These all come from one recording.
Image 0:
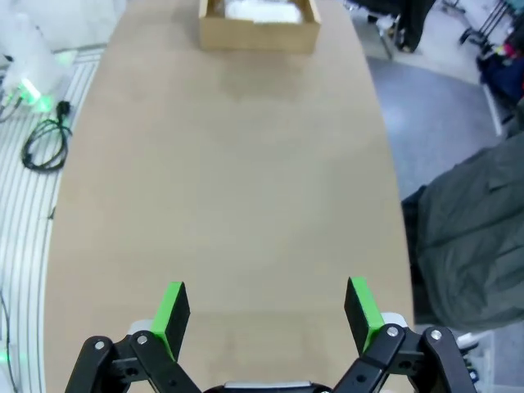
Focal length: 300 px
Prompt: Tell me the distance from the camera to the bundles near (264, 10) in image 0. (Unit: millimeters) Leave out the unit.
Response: 513

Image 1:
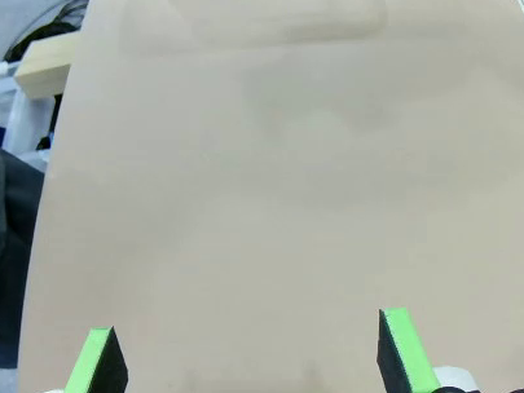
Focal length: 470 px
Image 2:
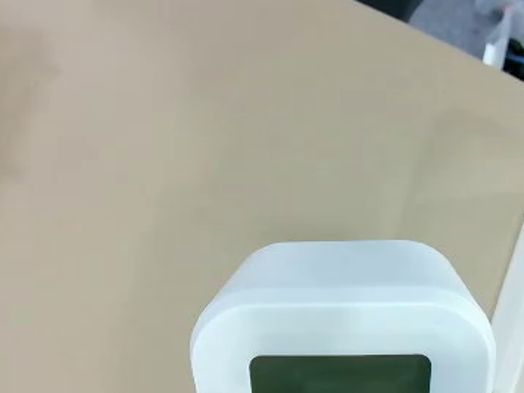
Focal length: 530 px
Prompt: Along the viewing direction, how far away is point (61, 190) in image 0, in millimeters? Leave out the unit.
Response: 432

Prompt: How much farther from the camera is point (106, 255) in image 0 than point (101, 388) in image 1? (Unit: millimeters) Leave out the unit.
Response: 292

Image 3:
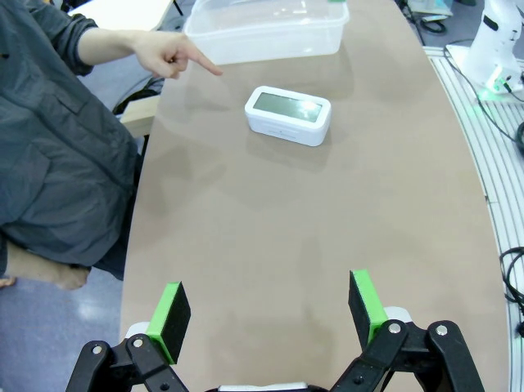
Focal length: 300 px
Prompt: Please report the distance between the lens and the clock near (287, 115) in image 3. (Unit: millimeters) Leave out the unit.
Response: 458

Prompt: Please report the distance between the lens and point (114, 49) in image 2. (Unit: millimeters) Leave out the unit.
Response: 502

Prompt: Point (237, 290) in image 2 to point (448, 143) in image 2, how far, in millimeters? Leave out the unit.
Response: 459

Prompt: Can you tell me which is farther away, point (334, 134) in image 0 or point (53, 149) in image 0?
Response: point (53, 149) in image 0

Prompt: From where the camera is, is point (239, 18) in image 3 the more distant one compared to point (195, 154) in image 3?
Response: Yes.

